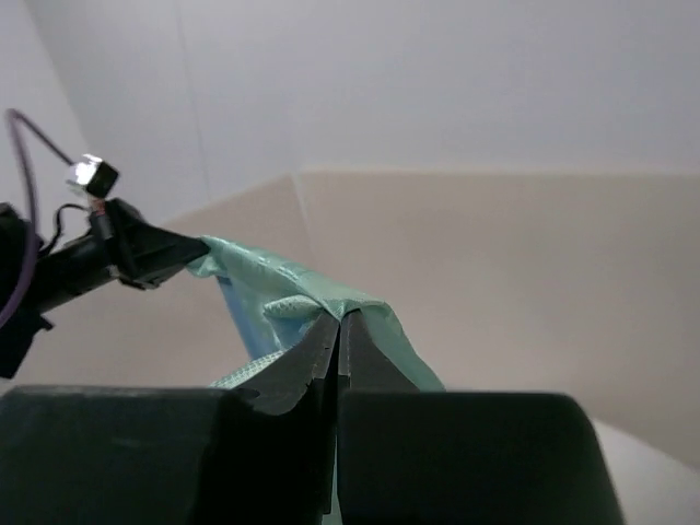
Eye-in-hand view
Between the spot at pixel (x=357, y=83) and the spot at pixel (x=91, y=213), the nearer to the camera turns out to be the spot at pixel (x=91, y=213).
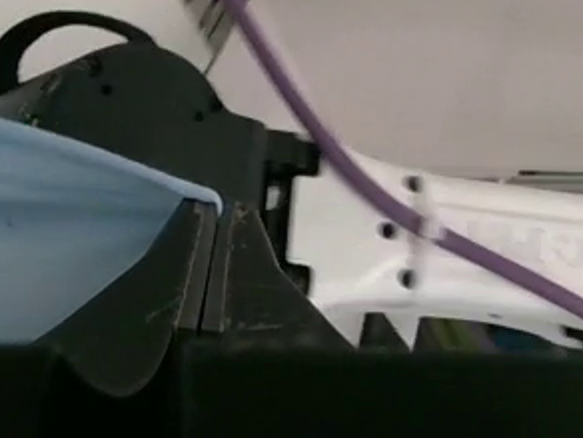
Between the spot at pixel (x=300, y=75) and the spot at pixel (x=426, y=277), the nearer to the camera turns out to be the spot at pixel (x=426, y=277).
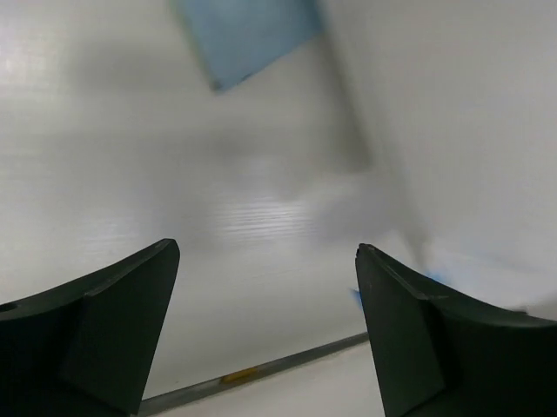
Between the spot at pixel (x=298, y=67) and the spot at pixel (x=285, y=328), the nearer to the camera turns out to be the spot at pixel (x=298, y=67).
